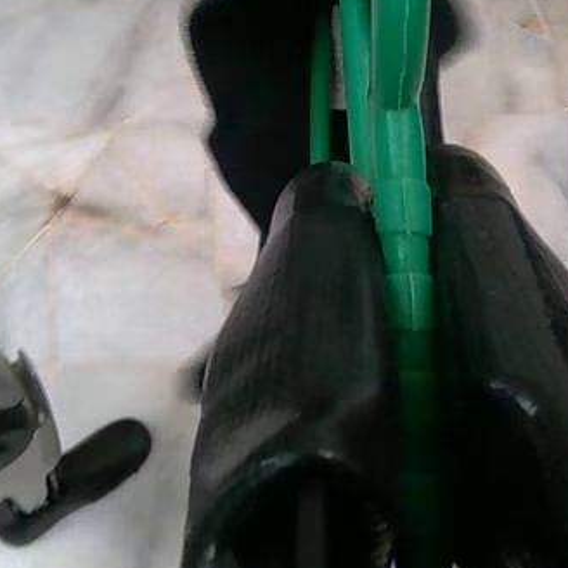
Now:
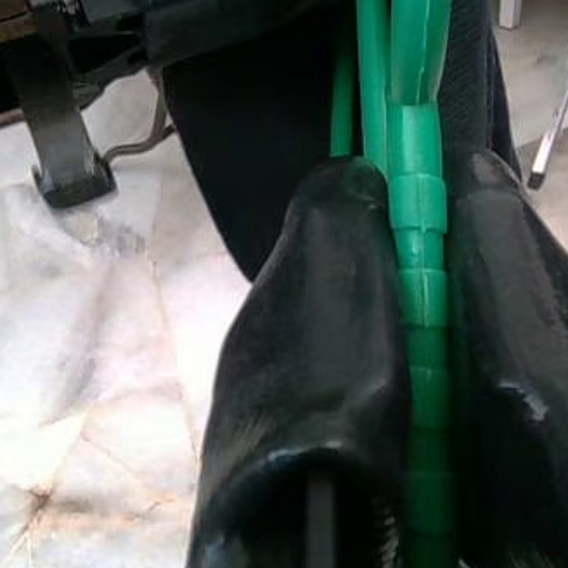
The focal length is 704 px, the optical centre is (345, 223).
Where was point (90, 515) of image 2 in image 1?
[106, 220]
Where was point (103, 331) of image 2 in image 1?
[134, 62]
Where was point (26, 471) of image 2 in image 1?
[52, 175]
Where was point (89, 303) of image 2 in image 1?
[124, 33]
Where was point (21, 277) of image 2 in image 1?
out of view
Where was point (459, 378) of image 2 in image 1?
on the gripper
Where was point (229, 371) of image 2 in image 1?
on the gripper
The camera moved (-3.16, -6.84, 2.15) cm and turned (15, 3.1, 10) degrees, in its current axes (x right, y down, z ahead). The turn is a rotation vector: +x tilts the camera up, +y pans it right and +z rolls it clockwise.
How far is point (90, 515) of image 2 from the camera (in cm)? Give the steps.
Same point in image 1: (106, 220)
Lens distortion: small
Without the rotation = (106, 220) rotated by (-15, -3.1, -10) degrees = (71, 458)
Disparity in y = 458 - 515 = -57 px
Pixels from centre = 458 - 223 = 235 px
Depth = (focal length * move down - pixels from centre * move ahead) / disparity = (704 * (-6.84) - 235 * 2.15) / (-57) = (-4815.36 - 505.25) / (-57) = -5320.61 / (-57) = 93.3 cm
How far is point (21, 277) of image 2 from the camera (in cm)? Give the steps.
Same point in image 1: out of view, so can't triangulate
Estimated depth: about 124.2 cm
